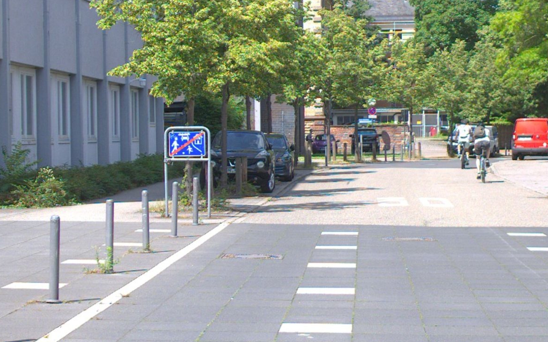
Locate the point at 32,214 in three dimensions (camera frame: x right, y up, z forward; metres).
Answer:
(-4.43, -0.79, 29.41)

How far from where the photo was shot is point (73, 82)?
43.6 metres

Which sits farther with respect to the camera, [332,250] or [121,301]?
[332,250]

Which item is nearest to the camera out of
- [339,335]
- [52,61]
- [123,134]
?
[339,335]

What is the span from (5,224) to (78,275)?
931 centimetres

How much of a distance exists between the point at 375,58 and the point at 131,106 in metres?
18.2

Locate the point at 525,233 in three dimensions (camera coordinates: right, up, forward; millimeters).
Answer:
(3949, -971, 25112)

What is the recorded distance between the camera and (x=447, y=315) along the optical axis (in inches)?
546

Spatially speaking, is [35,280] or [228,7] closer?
[35,280]

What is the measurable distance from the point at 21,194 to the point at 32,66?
23.9ft

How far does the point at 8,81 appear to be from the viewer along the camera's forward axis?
35904 millimetres

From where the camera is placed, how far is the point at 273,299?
15.1 meters

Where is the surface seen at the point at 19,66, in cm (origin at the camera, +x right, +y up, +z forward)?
(-573, 234, 3600)

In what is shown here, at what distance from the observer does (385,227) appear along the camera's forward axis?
85.6 ft

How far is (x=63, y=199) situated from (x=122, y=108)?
18487 millimetres

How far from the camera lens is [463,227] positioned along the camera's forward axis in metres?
26.4

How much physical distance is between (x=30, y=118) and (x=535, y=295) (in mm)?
24298

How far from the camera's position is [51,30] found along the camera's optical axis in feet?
130

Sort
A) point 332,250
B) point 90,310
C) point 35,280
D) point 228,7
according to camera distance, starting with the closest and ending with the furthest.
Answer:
point 90,310 → point 35,280 → point 332,250 → point 228,7

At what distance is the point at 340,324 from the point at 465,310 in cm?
174

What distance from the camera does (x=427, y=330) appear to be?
12.7m

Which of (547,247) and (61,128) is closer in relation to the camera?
(547,247)

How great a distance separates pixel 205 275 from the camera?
17.2 m
